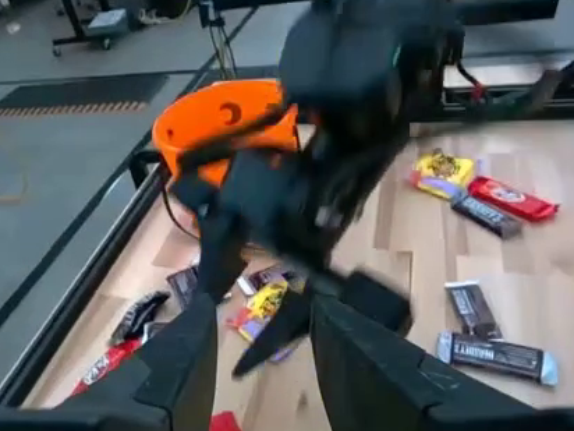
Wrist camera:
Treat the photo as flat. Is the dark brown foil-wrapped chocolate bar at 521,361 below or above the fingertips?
below
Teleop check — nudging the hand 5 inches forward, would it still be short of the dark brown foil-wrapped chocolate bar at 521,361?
yep
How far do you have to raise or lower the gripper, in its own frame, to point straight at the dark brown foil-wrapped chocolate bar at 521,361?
down 6.9 inches
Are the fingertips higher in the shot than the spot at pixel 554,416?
yep
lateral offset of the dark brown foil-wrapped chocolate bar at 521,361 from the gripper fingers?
right 9.6 inches
